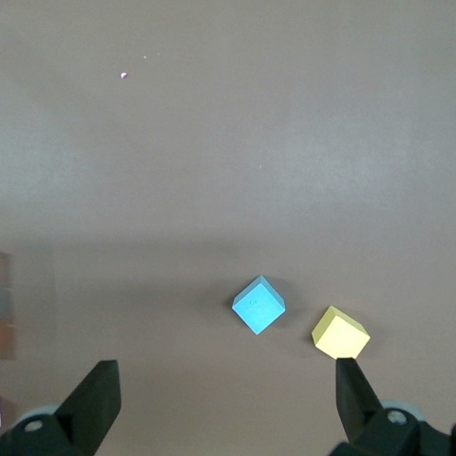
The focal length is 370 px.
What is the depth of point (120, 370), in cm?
64.9
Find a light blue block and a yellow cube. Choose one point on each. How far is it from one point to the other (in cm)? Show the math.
Light blue block: at (257, 304), depth ≈ 57.0 cm
Yellow cube: at (338, 334), depth ≈ 56.7 cm
Offset across the image ≈ 13.3 cm
Depth offset = 57.0 - 56.7 = 0.3 cm
Distance = sqrt(offset across the image^2 + depth offset^2) = sqrt(13.3^2 + 0.3^2) = 13.3 cm
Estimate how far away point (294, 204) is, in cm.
61.0
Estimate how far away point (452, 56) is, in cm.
57.8
